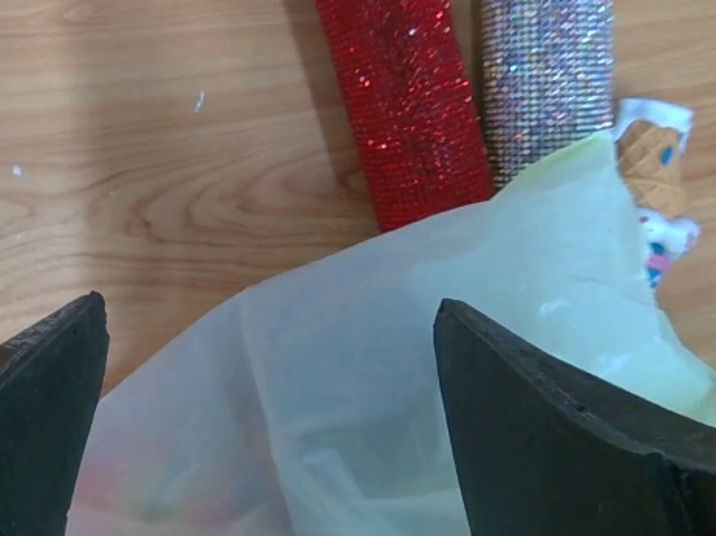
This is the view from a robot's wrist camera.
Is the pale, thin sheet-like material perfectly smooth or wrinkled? Wrinkled
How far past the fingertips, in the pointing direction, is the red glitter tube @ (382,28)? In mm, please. 91 mm.
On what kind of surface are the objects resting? The objects are resting on a light brown surface with a visible wood grain.
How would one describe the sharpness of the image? Slightly soft, with limited fine detail
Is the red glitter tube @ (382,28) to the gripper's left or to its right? Right.
